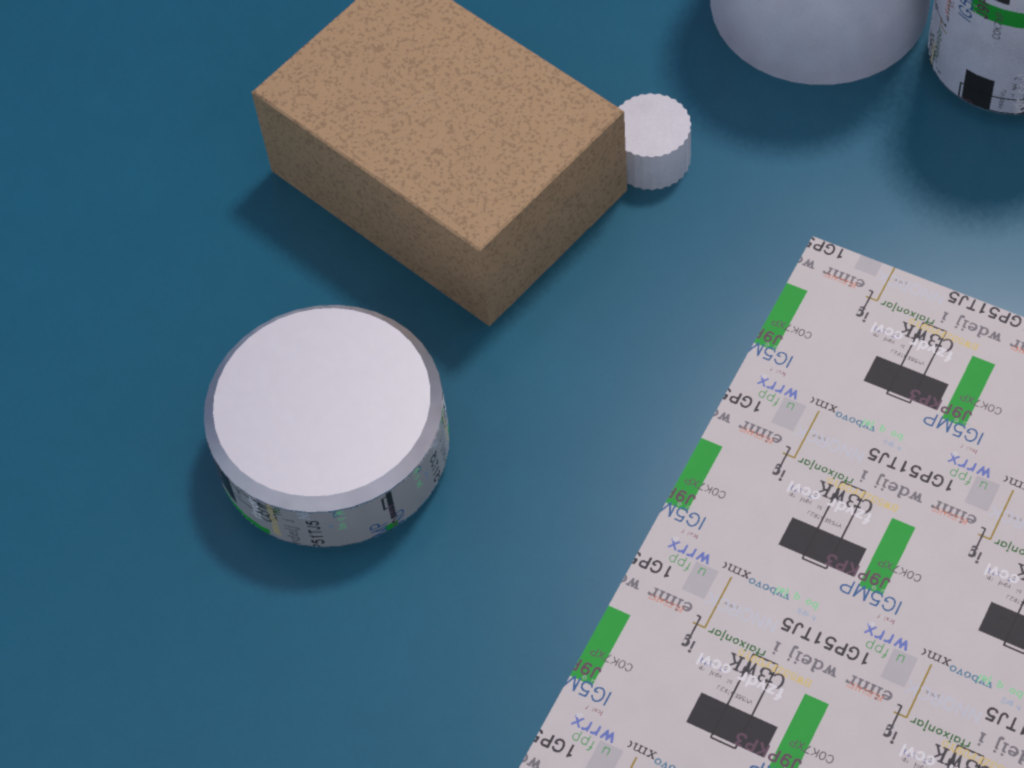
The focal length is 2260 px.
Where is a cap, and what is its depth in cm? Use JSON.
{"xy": [656, 141], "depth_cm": 86.4}
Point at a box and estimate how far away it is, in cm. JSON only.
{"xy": [444, 145], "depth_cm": 83.1}
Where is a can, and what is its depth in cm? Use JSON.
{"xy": [327, 425], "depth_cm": 79.2}
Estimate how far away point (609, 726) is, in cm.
76.4
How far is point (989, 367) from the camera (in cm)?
82.7
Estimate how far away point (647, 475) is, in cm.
81.3
